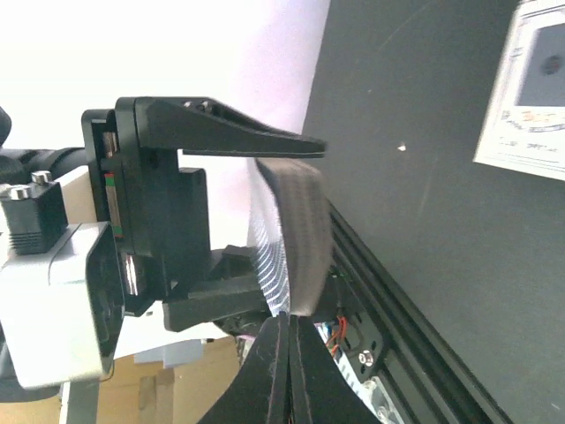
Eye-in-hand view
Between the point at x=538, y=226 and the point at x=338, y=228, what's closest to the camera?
the point at x=538, y=226
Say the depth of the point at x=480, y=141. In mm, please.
216 millimetres
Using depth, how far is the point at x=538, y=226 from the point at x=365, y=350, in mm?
209 millimetres
